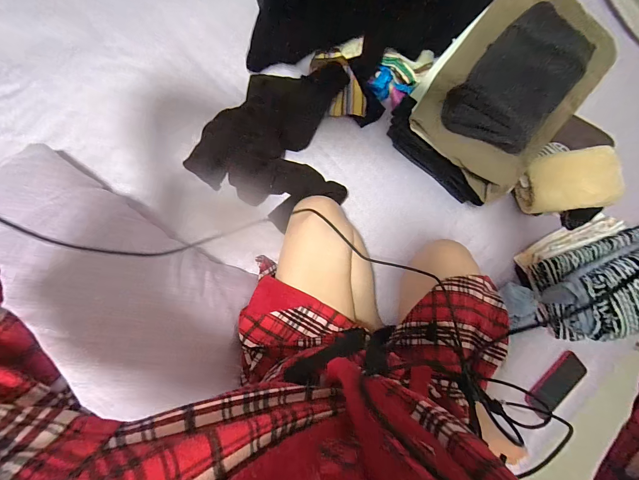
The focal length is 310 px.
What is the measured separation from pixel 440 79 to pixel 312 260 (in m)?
0.393

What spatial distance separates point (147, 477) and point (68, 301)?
0.337 m

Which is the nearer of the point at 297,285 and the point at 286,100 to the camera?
the point at 297,285

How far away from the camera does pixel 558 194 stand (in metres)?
0.641

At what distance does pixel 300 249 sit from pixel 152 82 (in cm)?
50.0

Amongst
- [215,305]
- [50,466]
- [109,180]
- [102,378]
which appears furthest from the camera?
[109,180]

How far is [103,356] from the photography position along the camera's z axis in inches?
16.37

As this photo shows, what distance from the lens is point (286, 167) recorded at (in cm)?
67.6

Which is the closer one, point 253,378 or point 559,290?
point 253,378

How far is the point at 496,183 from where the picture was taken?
531 millimetres

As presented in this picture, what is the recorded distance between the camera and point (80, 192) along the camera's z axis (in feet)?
1.767

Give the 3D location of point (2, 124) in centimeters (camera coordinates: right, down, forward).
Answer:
(-64.7, -23.5, 62.8)

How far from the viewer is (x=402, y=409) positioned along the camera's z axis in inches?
11.37

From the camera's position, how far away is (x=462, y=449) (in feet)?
0.780

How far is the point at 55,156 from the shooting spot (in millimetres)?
587

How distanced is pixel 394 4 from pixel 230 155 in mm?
457

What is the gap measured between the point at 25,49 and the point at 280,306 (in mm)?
768

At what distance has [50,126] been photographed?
0.637 meters

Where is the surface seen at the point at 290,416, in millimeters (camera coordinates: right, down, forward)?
(-24, 147, 257)

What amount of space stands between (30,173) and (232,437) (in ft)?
2.057

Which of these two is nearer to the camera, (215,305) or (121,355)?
(121,355)

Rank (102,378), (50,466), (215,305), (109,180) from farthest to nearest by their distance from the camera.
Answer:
1. (109,180)
2. (215,305)
3. (102,378)
4. (50,466)

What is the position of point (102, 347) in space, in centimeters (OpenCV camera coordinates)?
(-29.5, 14.5, 41.8)
